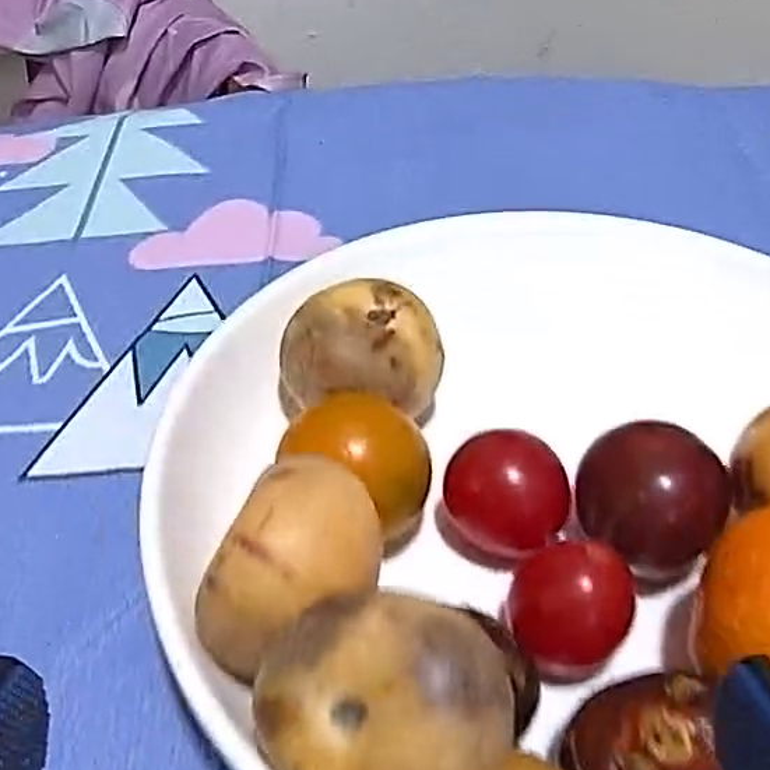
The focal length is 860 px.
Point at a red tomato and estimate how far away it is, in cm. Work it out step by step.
Pixel: (573, 600)
Edges: (520, 644), (625, 564)
Apparent span = √((625 − 520)² + (644 − 564)²) = 132 px
True span ≈ 2.9 cm
Depth = focal length × true span / apparent span = 860 × 2.9 / 132 = 18.9 cm
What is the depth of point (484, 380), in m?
0.272
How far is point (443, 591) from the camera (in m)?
0.212
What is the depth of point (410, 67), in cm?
123.3
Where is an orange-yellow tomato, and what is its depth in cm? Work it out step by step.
Pixel: (357, 429)
Edges: (305, 409), (427, 498)
Apparent span = √((427 − 305)² + (498 − 409)²) = 151 px
True span ≈ 3.6 cm
Depth = focal length × true span / apparent span = 860 × 3.6 / 151 = 20.5 cm
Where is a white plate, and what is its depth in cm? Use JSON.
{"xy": [582, 323], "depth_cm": 28.8}
